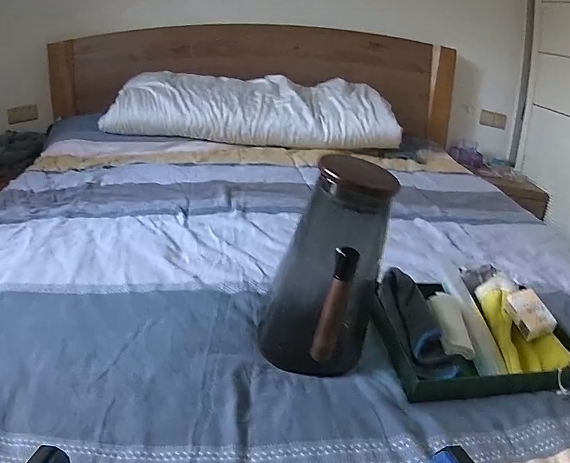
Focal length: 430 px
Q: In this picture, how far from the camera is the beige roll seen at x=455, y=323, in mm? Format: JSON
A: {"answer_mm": 510}
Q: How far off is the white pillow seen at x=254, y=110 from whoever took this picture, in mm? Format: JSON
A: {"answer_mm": 1470}
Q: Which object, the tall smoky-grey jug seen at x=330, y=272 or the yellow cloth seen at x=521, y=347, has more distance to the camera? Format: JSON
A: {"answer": "yellow cloth"}
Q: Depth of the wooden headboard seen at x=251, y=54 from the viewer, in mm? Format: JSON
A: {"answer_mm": 1789}
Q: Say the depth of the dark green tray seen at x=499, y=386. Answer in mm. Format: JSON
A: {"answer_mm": 448}
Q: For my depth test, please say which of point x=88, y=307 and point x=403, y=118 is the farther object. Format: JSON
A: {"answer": "point x=403, y=118"}
